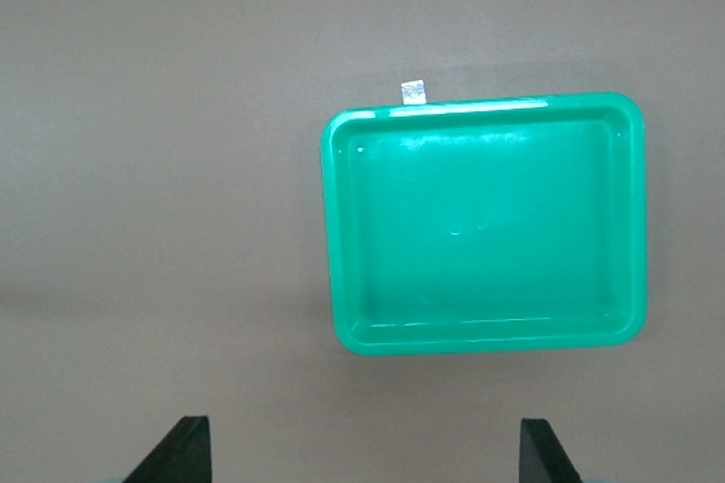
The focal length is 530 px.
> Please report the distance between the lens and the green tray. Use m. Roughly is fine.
0.58 meters, roughly.
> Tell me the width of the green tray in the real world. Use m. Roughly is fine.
Around 0.33 meters across.
